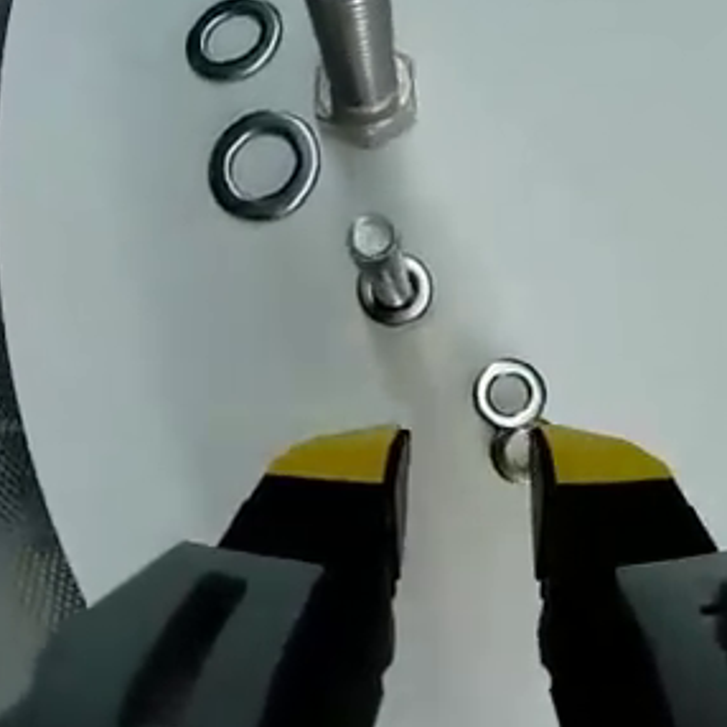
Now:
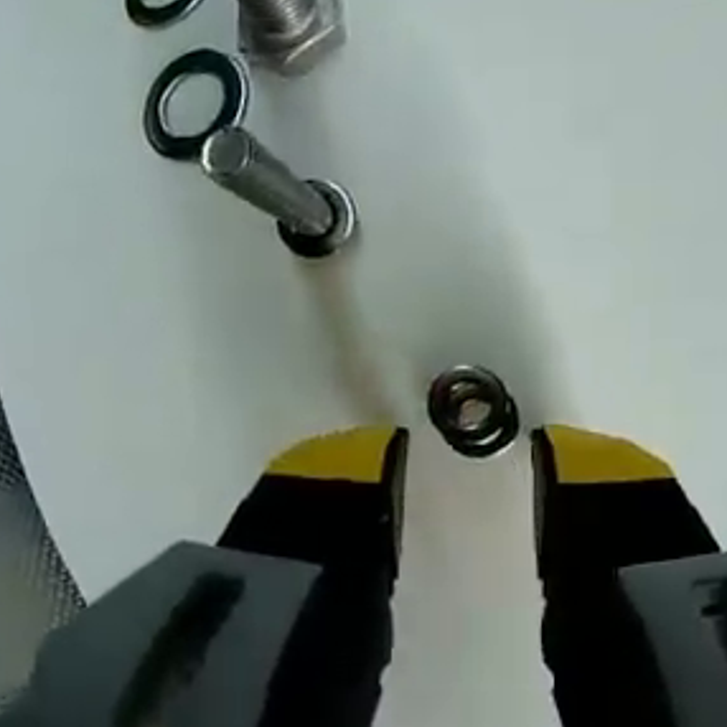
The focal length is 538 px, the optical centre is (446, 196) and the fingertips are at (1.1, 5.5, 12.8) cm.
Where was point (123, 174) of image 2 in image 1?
[183, 224]
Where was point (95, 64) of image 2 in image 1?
[150, 109]
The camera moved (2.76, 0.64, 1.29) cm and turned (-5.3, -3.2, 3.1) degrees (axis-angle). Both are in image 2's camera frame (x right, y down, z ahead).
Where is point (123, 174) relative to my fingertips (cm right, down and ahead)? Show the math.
Match in image 1: (183, 224)
Lens distortion: too large to triangulate
Depth by eye ≈ 14.6 cm
Right of the camera ≈ -10.1 cm
Down from the camera ≈ -0.7 cm
Offset = (right, down, depth) − fingertips = (-10.1, -0.7, 14.6) − (1.1, 5.5, 12.8) = (-11.2, -6.2, 1.8) cm
Between the fingers? no
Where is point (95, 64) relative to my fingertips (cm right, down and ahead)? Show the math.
Match in image 1: (150, 109)
Lens distortion: too large to triangulate
Depth by eye ≈ 15.6 cm
Right of the camera ≈ -12.4 cm
Down from the camera ≈ -4.7 cm
Offset = (right, down, depth) − fingertips = (-12.4, -4.7, 15.6) − (1.1, 5.5, 12.8) = (-13.5, -10.2, 2.8) cm
Between the fingers? no
